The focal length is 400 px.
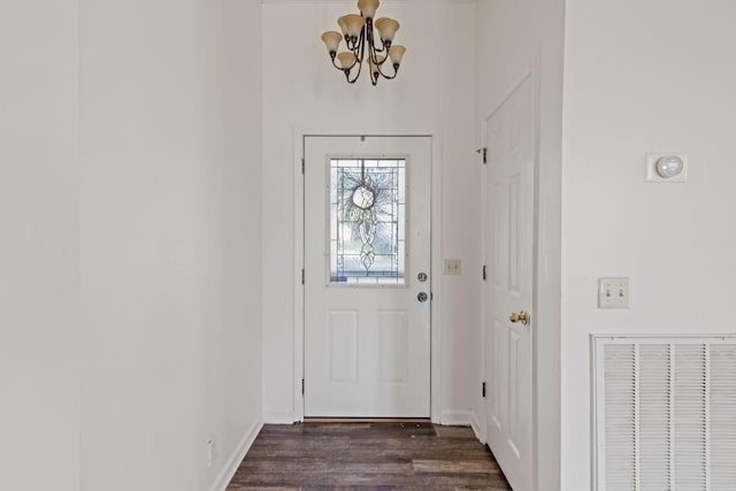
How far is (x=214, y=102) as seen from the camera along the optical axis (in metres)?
1.99

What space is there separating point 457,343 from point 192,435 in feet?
5.76

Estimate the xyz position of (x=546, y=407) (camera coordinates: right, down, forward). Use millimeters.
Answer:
(726, 659, 1644)

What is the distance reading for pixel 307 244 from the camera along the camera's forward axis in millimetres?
2871

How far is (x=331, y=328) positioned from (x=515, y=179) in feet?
5.21

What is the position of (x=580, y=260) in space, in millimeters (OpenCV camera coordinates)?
(791, 56, 1509)

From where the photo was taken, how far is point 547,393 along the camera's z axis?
163 cm

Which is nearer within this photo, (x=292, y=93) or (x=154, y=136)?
(x=154, y=136)

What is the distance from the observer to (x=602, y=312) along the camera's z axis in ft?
4.93

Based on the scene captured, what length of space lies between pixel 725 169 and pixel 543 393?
1085mm

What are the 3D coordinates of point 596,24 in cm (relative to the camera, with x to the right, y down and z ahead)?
(84, -81, 149)

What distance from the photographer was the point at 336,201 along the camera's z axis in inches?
113

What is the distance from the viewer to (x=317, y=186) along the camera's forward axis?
287 cm

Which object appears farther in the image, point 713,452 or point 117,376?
point 713,452

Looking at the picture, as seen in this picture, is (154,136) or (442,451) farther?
(442,451)

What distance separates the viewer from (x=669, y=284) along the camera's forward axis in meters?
1.50

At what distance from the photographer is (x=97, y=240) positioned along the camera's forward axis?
1.14 meters

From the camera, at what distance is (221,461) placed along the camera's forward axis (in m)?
2.07

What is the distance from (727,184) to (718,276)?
0.34 meters

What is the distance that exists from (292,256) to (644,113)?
214 cm

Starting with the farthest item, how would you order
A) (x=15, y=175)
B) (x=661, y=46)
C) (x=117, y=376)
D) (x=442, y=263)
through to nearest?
1. (x=442, y=263)
2. (x=661, y=46)
3. (x=117, y=376)
4. (x=15, y=175)

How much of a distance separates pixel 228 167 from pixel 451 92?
1.61 meters

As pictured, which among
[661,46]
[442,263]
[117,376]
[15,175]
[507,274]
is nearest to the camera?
[15,175]
